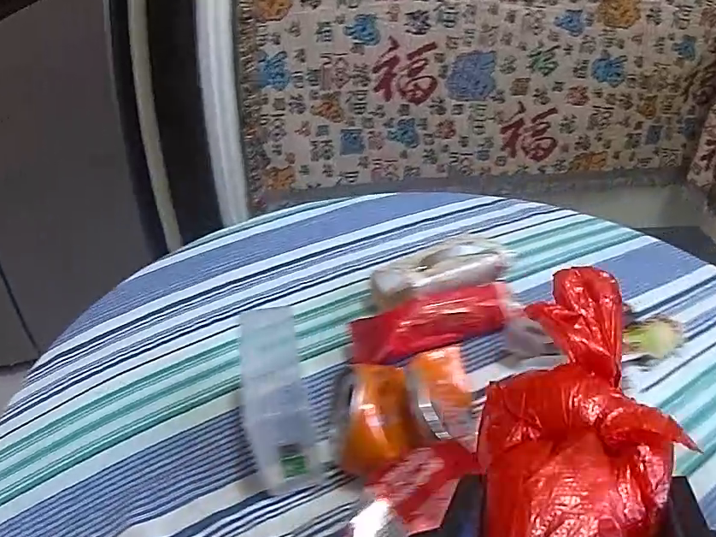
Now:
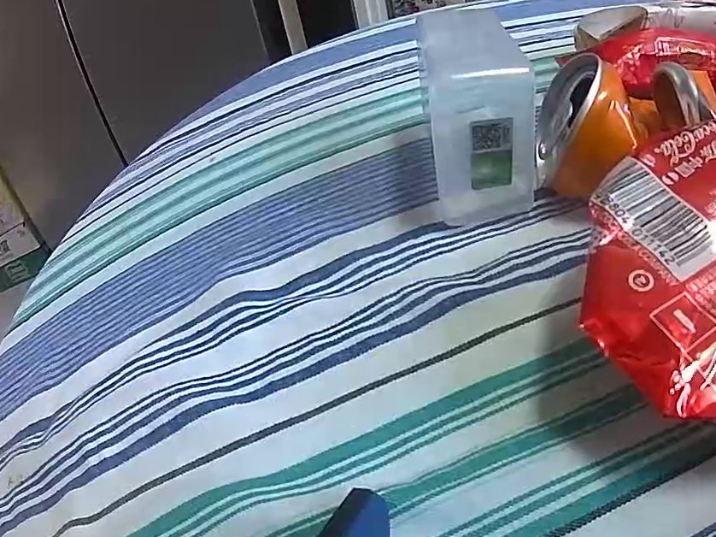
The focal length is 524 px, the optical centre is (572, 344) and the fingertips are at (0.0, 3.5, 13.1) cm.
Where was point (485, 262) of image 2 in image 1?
[299, 525]
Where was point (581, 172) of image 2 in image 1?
[351, 463]
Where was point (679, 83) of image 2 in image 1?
[414, 396]
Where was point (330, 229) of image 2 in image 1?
[198, 488]
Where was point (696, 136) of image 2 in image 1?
[412, 464]
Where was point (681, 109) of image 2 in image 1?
[415, 421]
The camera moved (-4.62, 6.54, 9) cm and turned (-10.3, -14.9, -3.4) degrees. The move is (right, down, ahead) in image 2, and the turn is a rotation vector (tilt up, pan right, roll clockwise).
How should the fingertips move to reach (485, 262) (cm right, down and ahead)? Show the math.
Match in image 1: (299, 525)
Lens distortion: too large to triangulate
Depth by eye ~ 16.7 cm
Right of the camera = (x - centre x) * depth / focal length = (485 - 572) * 16.7 / 524 = -2.8 cm
Down from the camera = (y - centre y) * depth / focal length = (262 - 344) * 16.7 / 524 = -2.6 cm
From the fingertips = (right, down, depth) - fingertips = (-2.8, -2.6, 16.7) - (0.0, 3.5, 13.1) = (-2.8, -6.1, 3.6) cm
Would the fingertips close on that exact spot? no
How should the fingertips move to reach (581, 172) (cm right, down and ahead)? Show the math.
Match in image 1: (351, 463)
Lens distortion: too large to triangulate
Depth by eye ~ 17.2 cm
Right of the camera ~ 0.3 cm
Down from the camera ~ -5.9 cm
From the fingertips = (right, down, depth) - fingertips = (0.3, -5.9, 17.2) - (0.0, 3.5, 13.1) = (0.3, -9.4, 4.1) cm
Would the fingertips close on that exact spot? no
